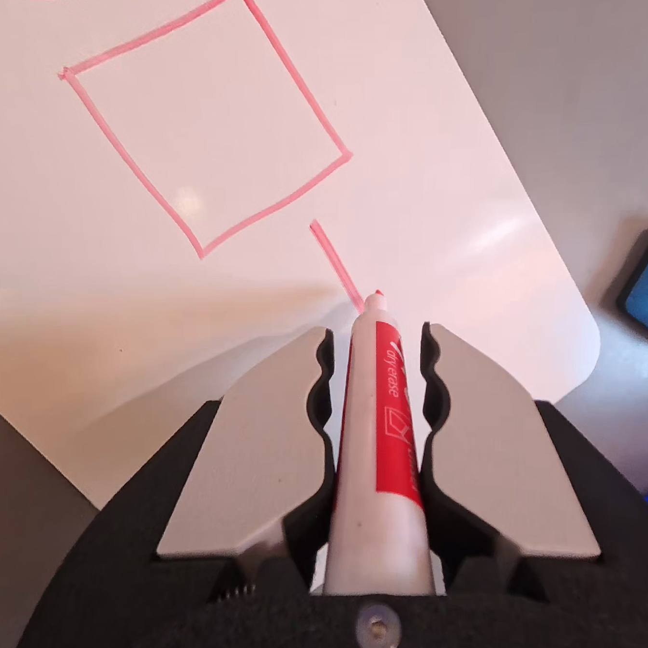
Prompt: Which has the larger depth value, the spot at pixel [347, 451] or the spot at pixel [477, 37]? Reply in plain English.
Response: The spot at pixel [477, 37], it's more distant.

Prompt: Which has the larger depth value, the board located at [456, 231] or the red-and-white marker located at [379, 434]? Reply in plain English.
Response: The board, it's more distant.

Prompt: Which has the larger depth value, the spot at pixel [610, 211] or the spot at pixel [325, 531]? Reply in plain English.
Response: The spot at pixel [610, 211], it's more distant.

